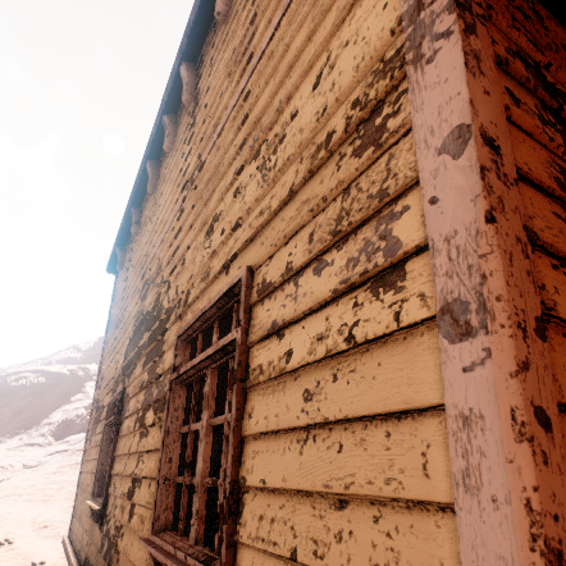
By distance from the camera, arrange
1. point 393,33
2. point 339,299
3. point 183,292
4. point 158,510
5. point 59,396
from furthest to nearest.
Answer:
1. point 59,396
2. point 183,292
3. point 158,510
4. point 393,33
5. point 339,299

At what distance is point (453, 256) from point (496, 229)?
11 centimetres

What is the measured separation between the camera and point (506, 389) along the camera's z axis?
30.2 inches

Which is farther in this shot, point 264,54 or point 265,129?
point 264,54

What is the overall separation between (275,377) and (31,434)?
100ft

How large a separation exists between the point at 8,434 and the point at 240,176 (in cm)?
3198

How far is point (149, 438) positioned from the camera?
353cm

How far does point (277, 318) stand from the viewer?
1.78m

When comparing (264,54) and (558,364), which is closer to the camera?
(558,364)

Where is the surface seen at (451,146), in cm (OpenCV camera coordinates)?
(43, -34, 107)

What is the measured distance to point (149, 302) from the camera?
507 centimetres

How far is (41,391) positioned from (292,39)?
120 feet

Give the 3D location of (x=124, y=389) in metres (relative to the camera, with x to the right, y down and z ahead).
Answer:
(-2.06, 1.42, 5.39)

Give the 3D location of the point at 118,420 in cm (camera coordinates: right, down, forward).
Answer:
(-209, 178, 521)

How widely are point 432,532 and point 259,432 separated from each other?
94 centimetres

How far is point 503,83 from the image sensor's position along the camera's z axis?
1291 millimetres

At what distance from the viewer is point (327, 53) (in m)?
2.01

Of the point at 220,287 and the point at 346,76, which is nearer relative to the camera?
the point at 346,76

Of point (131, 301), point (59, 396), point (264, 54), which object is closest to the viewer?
point (264, 54)

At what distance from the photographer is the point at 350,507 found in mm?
1090

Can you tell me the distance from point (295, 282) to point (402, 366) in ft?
2.54

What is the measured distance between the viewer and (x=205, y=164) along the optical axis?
385cm

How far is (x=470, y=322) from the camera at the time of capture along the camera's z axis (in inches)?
34.1
